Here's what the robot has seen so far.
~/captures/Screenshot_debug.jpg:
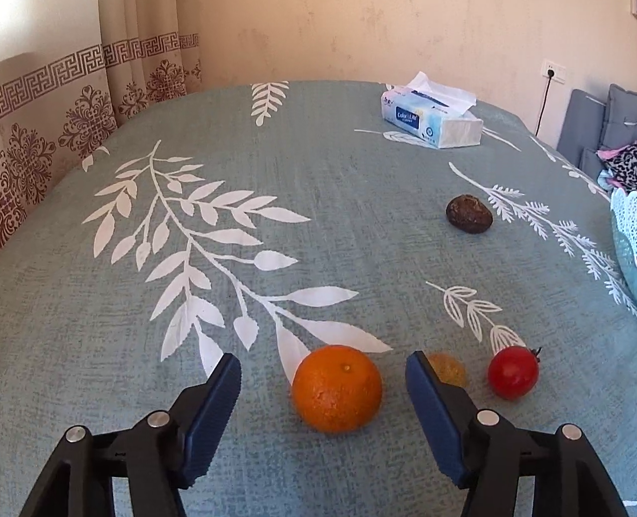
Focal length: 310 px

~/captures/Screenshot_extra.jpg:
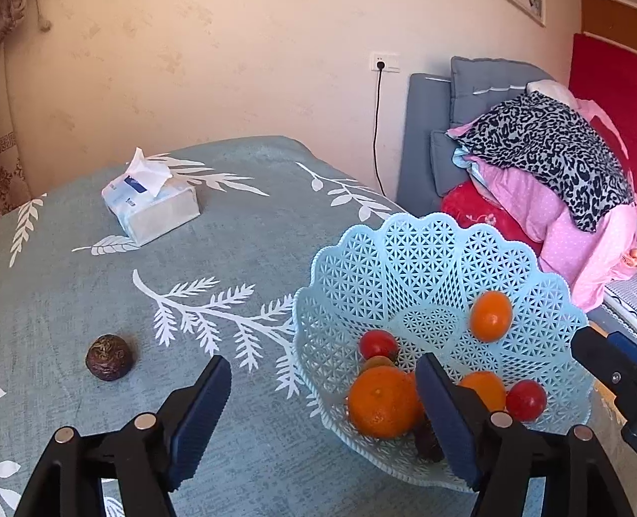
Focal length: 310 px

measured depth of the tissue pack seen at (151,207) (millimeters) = 302
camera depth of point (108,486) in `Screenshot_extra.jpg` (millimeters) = 120
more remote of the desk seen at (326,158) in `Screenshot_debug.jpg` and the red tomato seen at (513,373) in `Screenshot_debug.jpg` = desk
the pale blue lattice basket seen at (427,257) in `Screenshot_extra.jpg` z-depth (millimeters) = 258
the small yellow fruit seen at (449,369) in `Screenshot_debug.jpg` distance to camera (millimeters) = 125
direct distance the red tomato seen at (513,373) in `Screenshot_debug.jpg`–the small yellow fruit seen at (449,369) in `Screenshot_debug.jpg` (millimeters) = 39
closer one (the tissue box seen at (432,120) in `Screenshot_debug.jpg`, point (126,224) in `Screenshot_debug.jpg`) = point (126,224) in `Screenshot_debug.jpg`
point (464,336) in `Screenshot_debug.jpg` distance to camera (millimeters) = 163
